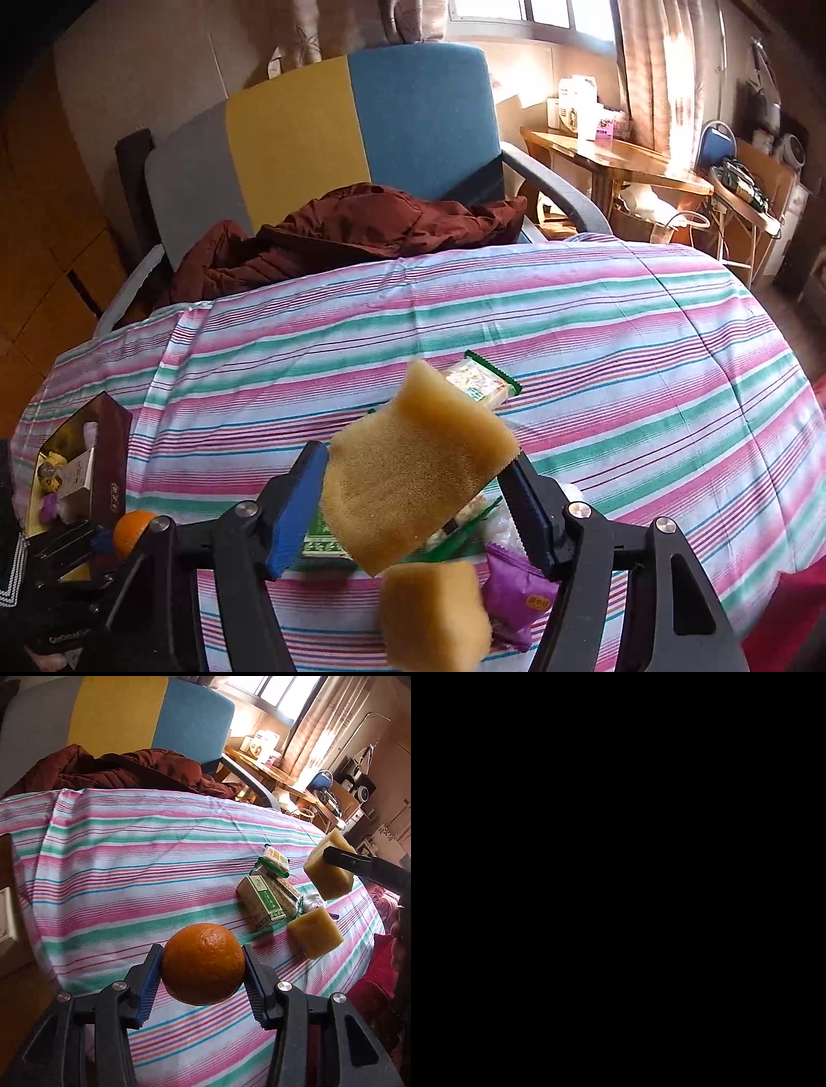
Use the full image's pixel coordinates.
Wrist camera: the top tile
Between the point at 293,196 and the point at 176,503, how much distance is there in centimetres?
81.9

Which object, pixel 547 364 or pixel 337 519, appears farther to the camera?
pixel 547 364

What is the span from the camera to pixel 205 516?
0.209 m

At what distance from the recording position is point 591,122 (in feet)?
2.281

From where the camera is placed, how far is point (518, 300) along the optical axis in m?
0.323

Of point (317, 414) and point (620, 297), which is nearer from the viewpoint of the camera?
point (317, 414)

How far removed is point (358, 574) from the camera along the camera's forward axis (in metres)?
0.179

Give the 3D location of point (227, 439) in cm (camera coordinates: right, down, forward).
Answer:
(-17.2, 7.2, 25.7)

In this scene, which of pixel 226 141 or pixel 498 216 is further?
pixel 226 141

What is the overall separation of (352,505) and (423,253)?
37.2cm

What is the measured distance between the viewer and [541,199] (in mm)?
1097

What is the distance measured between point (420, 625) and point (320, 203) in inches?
22.22

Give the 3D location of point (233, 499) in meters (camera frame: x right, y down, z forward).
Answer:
(-0.149, 0.115, 0.220)

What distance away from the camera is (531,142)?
0.885 m

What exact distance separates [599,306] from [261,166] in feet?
2.896

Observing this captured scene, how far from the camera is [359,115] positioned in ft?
2.100

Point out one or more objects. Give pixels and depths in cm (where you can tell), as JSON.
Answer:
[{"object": "grey-yellow-blue chair", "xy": [356, 124], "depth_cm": 65.4}, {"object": "open dark-brown box", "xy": [111, 466]}, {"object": "dark red jacket", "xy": [351, 228], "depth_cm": 46.3}]

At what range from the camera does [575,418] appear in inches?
9.04
